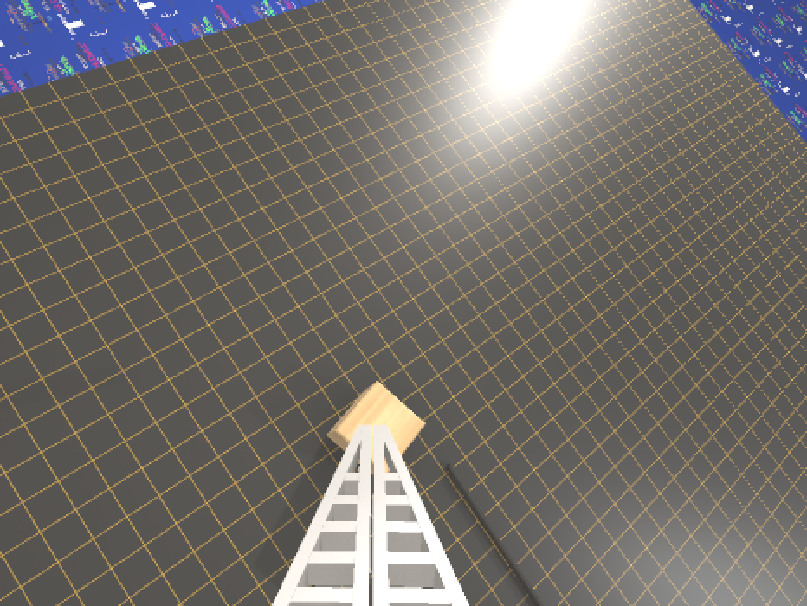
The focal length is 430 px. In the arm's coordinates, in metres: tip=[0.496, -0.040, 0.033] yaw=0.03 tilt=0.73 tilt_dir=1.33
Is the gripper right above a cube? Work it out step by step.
Cube: pixel (378, 412)
Going straight down, the gripper lands at: (349, 439)
Gap right in the picture ≈ 0.013 m
Gap up in the picture ≈ 0.013 m
Picture right, in the arm's axes = (cos(yaw), sin(yaw)) = (cos(0.03), sin(0.03)) = (1.000, 0.030)
Picture up, in the arm's axes = (-sin(yaw), cos(yaw)) = (-0.030, 1.000)
Move = gap right * picture right + gap up * picture up = 0.013 * (1.000, 0.030) + 0.013 * (-0.030, 1.000) = (0.013, 0.013) m
Target = tip + move = (0.496, -0.040) + (0.013, 0.013) = (0.509, -0.027) m
Length of the move = sqrt(0.013^2 + 0.013^2) = 0.018 m
Lined up (within 0.02 m)? 0.018 < 0.02, so yes
